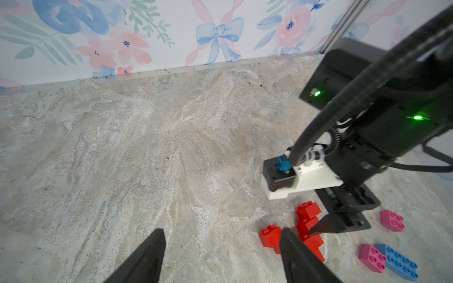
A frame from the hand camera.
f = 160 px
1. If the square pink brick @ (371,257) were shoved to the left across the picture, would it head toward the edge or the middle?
The middle
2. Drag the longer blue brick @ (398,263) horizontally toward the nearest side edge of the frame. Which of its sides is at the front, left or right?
Right
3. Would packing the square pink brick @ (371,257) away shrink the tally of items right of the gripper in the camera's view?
Yes
